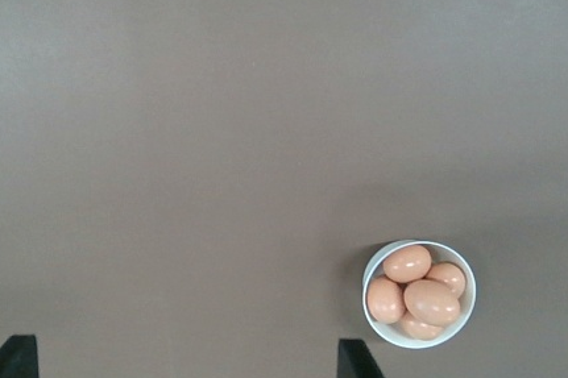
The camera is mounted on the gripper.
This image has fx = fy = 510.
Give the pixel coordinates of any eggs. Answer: <431, 300>
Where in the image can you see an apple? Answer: not in the image
